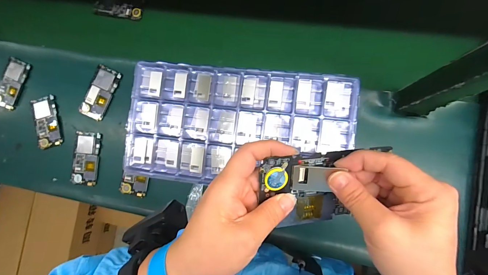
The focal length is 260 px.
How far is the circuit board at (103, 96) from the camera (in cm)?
59.9
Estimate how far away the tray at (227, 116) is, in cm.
44.9
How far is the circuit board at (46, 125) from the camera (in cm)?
60.4
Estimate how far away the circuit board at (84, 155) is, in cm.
60.1
